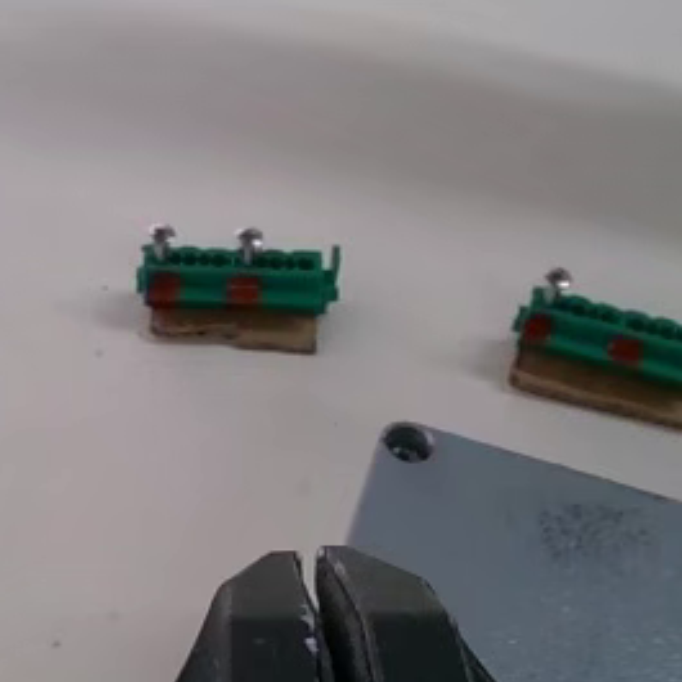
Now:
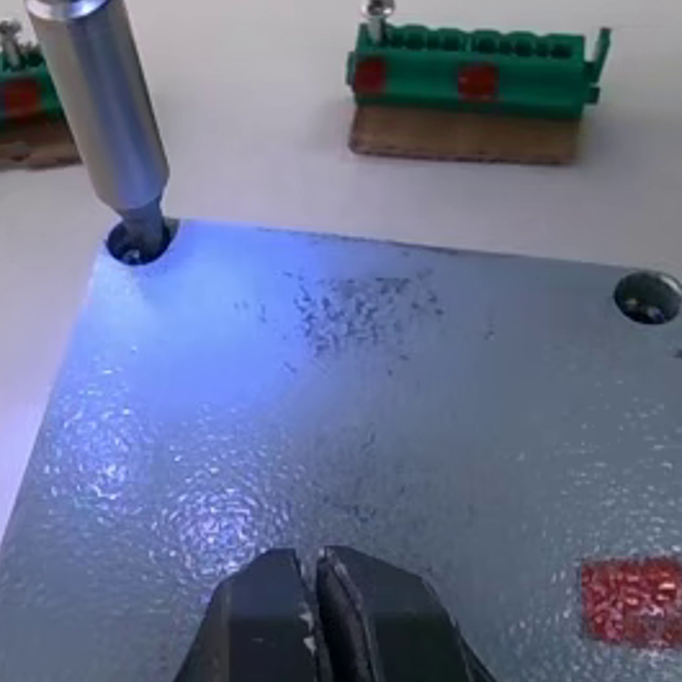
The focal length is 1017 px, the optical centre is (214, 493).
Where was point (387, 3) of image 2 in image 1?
[564, 277]
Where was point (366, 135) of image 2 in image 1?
[524, 373]
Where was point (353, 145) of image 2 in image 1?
[512, 379]
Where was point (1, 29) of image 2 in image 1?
[245, 234]
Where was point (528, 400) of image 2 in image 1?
out of view
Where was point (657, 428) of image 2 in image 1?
out of view
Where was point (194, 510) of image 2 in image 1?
hidden
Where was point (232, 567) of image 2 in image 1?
out of view
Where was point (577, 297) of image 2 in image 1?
out of view
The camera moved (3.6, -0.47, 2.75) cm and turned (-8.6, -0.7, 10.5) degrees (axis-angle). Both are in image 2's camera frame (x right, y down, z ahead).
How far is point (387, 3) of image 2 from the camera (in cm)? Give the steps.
Same point in image 1: (564, 277)
Lens distortion: small
Without the rotation = (564, 277) rotated by (8.6, 0.7, -10.5) degrees = (534, 44)
Parallax in x = 534 − 387 = 147 px
Pixels from centre = 534 − 214 = 320 px
Depth = (focal length × move right − pixels from centre × move ahead) ÷ parallax = (1017 × 3.6 − 320 × 2.75) ÷ 147 = (3661.2 − 880) ÷ 147 = 2781.2 ÷ 147 = 18.9 cm
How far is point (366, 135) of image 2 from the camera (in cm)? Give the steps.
Same point in image 1: (524, 373)
Lens distortion: small
Without the rotation = (524, 373) rotated by (8.6, 0.7, -10.5) degrees = (506, 156)
Parallax in x = 506 − 366 = 140 px
Pixels from centre = 506 − 214 = 292 px
Depth = (focal length × move right − pixels from centre × move ahead) ÷ parallax = (1017 × 3.6 − 292 × 2.75) ÷ 140 = (3661.2 − 803) ÷ 140 = 2858.2 ÷ 140 = 20.4 cm
